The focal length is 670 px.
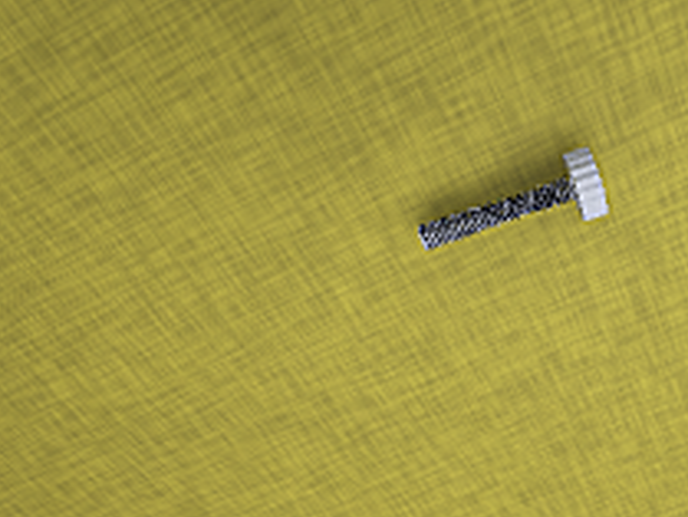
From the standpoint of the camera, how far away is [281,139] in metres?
0.193

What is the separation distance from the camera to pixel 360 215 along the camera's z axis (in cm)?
19.8

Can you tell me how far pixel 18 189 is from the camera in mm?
210

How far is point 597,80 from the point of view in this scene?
0.172m

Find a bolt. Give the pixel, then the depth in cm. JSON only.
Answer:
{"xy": [571, 189], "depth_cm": 17.2}

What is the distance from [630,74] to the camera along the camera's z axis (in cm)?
17.0

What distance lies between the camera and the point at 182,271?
214mm

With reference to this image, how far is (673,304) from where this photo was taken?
0.637 ft

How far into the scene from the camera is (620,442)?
0.218 metres
